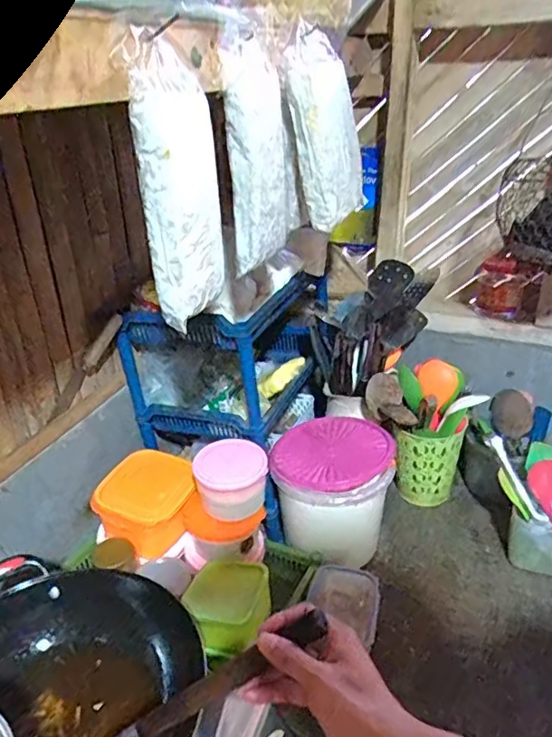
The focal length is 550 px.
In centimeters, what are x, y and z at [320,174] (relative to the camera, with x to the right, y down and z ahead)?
(5.9, -25.6, 71.9)

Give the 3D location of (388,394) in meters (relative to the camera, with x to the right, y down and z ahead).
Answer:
(0.209, 0.048, 1.015)

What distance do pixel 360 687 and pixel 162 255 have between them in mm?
385

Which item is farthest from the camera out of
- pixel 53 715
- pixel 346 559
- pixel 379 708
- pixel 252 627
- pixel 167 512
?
pixel 346 559

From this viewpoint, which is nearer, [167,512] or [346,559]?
[167,512]

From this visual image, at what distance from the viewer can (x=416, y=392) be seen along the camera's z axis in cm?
101.9

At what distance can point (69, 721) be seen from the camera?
0.60m

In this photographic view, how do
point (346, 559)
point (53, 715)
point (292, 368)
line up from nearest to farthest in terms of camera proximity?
point (53, 715) < point (346, 559) < point (292, 368)

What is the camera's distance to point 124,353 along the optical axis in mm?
952

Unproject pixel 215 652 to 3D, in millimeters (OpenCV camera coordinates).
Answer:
(-82, 385, 742)

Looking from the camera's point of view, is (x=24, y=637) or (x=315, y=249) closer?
(x=24, y=637)

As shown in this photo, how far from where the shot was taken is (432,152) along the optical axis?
1.08 metres

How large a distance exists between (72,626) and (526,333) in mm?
922

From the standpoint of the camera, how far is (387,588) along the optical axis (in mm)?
900

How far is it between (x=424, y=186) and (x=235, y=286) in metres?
0.53

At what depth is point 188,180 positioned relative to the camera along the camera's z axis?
49.2cm

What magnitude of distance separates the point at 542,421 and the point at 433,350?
255 mm

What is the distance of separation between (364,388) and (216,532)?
0.40 m

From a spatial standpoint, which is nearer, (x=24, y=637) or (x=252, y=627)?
(x=24, y=637)

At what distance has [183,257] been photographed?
500 mm

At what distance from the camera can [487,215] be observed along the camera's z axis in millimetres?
1051

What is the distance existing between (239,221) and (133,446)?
53.0cm

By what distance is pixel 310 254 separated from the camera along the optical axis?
3.412 feet
